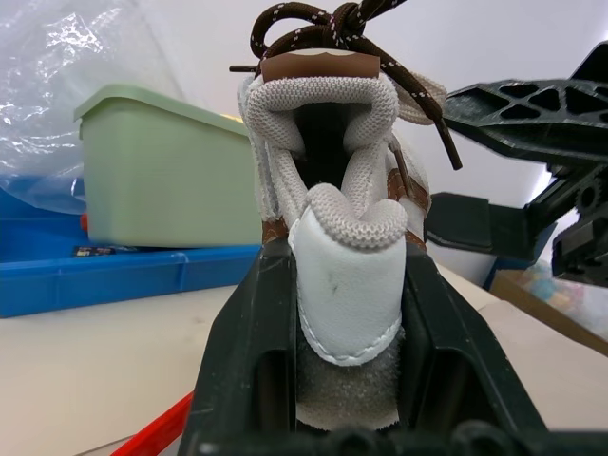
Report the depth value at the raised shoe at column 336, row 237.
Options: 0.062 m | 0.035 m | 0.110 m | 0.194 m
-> 0.062 m
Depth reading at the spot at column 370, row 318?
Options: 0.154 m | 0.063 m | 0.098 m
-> 0.063 m
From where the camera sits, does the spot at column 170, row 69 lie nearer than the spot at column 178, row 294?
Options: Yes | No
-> No
